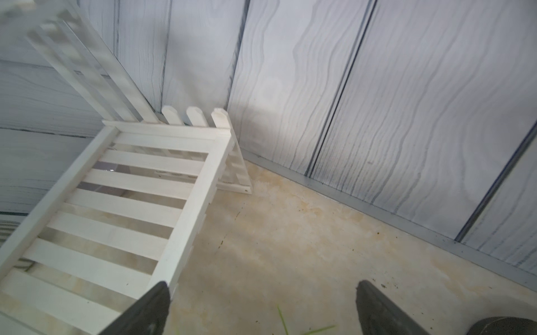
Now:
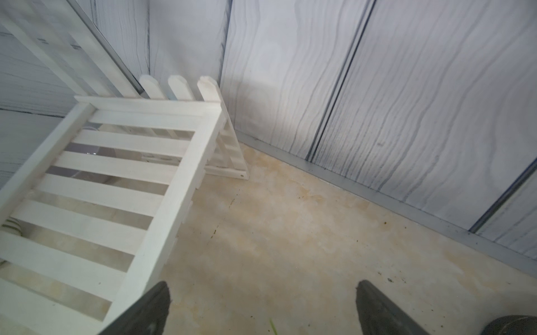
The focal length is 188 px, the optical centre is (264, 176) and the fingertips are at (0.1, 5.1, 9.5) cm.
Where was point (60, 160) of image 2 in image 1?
[89, 177]
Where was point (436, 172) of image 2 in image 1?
[419, 187]
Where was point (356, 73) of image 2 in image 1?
[346, 103]
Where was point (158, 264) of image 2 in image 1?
[178, 268]
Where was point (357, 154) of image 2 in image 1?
[351, 171]
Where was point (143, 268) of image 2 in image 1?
[166, 271]
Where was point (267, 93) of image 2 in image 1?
[269, 118]
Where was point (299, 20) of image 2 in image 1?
[297, 60]
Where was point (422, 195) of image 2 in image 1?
[410, 207]
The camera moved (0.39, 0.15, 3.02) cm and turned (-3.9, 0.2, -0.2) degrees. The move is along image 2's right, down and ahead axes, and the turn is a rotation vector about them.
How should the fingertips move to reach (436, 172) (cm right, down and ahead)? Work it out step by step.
Match in image 1: (419, 187)
Lens distortion: small
Without the rotation = (419, 187) rotated by (3.9, -0.2, 0.2) degrees = (418, 175)
Shift in x = 418 - 436 = -18 px
Pixels from centre = 418 - 264 = 154 px
Depth = (focal length * move right - pixels from centre * move ahead) / shift = (188 * 0.39 - 154 * 3.02) / (-18) = (73.32 - 465.08) / (-18) = -391.76 / (-18) = 21.8 cm
Right of the camera = (x - centre x) * depth / focal length = (436 - 264) * 21.8 / 188 = 19.9 cm
Down from the camera = (y - centre y) * depth / focal length = (172 - 176) * 21.8 / 188 = -0.5 cm
From the fingertips = (right, down, depth) - fingertips = (19.9, -0.5, 21.8) - (0.1, 5.1, 9.5) = (19.8, -5.6, 12.3) cm
Between the fingers? no
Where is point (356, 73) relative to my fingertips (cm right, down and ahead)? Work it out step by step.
Match in image 1: (346, 103)
Lens distortion: small
Without the rotation = (346, 103) rotated by (3.9, -0.2, 0.2) degrees = (348, 88)
Shift in y = 88 - 73 = 15 px
Pixels from centre = 88 - 176 = -88 px
Depth = (focal length * move down - pixels from centre * move ahead) / shift = (188 * 0.15 - (-88) * 3.02) / 15 = (28.2 - (-265.76)) / 15 = 293.96 / 15 = 19.6 cm
Right of the camera ≈ 9.6 cm
Down from the camera ≈ -10.1 cm
From the fingertips = (right, down, depth) - fingertips = (9.6, -10.1, 19.6) - (0.1, 5.1, 9.5) = (9.5, -15.2, 10.1) cm
Between the fingers? no
